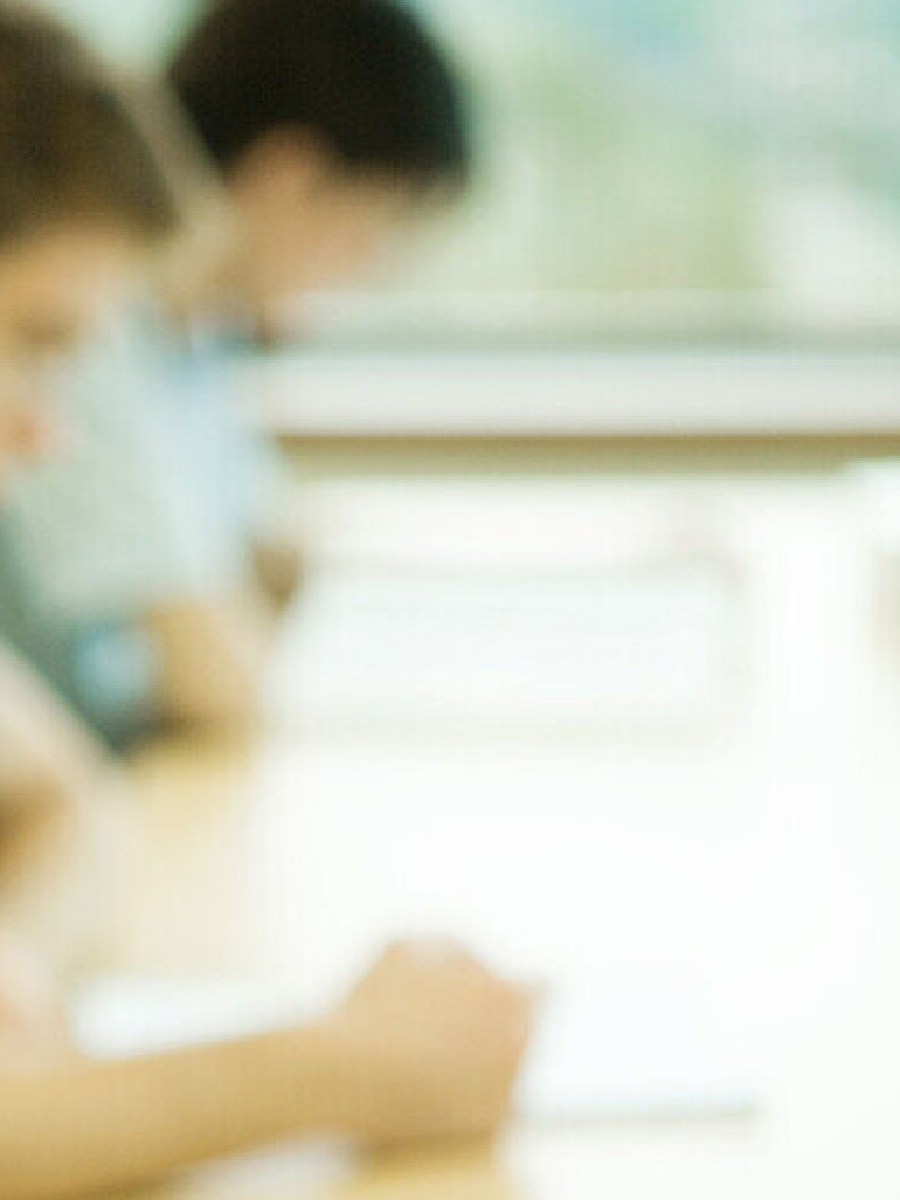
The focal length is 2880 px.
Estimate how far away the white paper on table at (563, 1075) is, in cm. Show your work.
Edge pixels: (88, 1049), (750, 1058)
Actual span ~ 35.2 cm
Apparent span = sqrt((750 - 88)**2 + (1058 - 1049)**2) = 662 px
Distance from the camera = focal length * actual span / apparent span = 2880 * 35.2 / 662 = 153.1 cm
